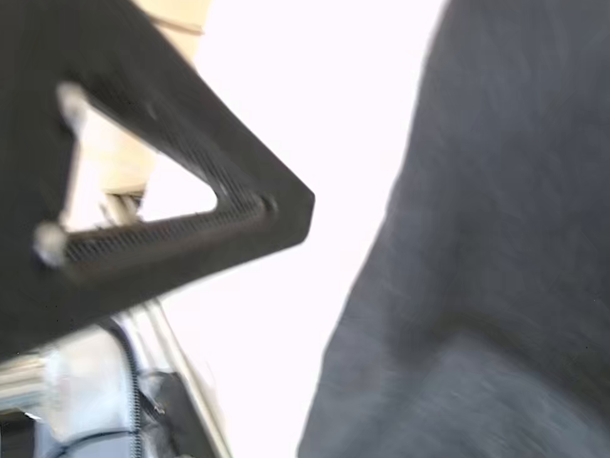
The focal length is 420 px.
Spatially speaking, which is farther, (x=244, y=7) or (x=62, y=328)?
(x=244, y=7)

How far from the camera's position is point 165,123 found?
8.7cm

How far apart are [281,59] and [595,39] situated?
174 mm

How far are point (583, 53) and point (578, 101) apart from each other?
0.054 ft

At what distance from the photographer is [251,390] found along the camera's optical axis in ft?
0.92

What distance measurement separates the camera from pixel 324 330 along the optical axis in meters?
0.24

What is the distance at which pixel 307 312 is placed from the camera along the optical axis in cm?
24.7

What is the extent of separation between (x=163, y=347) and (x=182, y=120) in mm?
299

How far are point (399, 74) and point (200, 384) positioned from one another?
249mm

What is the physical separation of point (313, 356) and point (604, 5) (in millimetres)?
200

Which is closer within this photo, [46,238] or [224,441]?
[46,238]

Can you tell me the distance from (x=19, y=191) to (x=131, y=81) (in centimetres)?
2.5

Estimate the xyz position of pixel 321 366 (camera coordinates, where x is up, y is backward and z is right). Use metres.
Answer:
(-0.074, -0.238, 0.010)

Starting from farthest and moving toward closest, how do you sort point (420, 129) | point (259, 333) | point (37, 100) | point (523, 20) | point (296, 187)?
point (259, 333) → point (420, 129) → point (523, 20) → point (296, 187) → point (37, 100)

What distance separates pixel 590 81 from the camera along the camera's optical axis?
0.492ft

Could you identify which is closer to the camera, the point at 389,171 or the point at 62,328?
the point at 62,328

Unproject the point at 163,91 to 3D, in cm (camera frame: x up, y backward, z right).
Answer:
(2.4, -8.2, -2.6)

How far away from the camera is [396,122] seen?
20.8cm

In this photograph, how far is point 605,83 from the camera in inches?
5.78

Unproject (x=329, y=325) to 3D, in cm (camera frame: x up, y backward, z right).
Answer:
(-5.1, -23.5, 1.5)

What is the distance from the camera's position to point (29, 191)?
0.07 meters

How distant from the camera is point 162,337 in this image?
13.85 inches

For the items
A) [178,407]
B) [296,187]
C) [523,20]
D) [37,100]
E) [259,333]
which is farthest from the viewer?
[178,407]
